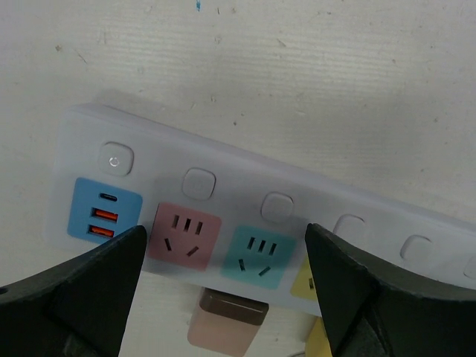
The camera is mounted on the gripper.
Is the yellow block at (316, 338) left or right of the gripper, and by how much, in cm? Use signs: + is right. 5.8
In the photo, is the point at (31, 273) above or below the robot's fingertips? below
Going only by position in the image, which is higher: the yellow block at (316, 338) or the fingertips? the fingertips
